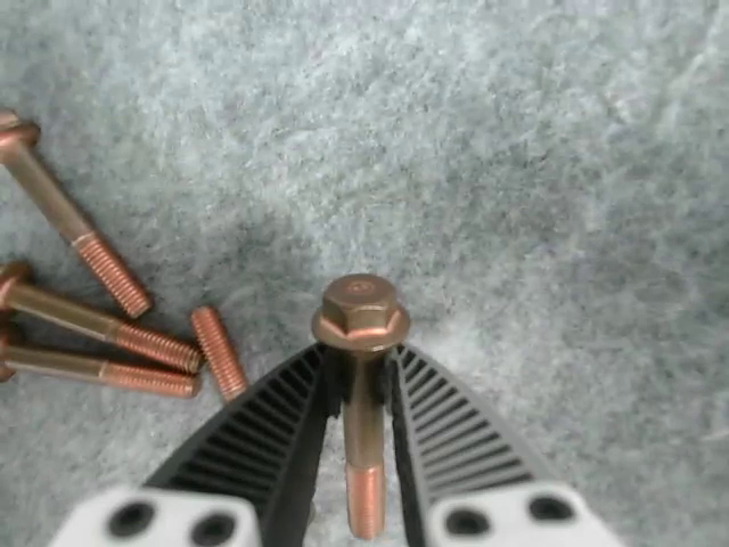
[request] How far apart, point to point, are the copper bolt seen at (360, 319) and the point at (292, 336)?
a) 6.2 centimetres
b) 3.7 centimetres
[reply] a) 6.2 centimetres
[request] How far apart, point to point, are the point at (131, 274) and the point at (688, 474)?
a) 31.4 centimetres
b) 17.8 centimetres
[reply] b) 17.8 centimetres
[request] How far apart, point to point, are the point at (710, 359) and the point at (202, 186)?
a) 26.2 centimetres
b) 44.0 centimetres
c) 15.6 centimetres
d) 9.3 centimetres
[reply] c) 15.6 centimetres
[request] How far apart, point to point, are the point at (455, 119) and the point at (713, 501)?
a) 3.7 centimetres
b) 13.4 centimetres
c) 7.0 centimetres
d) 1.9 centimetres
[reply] b) 13.4 centimetres
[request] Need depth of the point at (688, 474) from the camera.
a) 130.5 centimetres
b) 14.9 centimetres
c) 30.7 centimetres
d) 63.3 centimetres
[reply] b) 14.9 centimetres
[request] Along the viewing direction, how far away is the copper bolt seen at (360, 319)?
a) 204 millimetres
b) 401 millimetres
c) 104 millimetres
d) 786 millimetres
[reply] c) 104 millimetres
